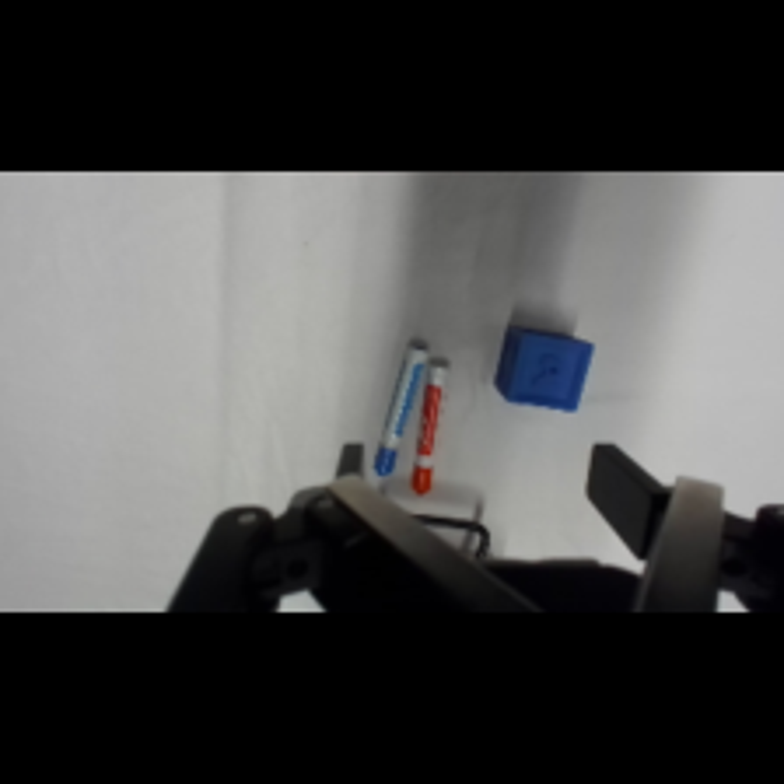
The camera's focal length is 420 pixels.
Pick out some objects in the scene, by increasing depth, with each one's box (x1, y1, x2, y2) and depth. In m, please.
- blue cube: [497, 326, 595, 413], 0.317 m
- blue and white marker: [374, 343, 427, 476], 0.361 m
- red marker: [413, 360, 448, 494], 0.364 m

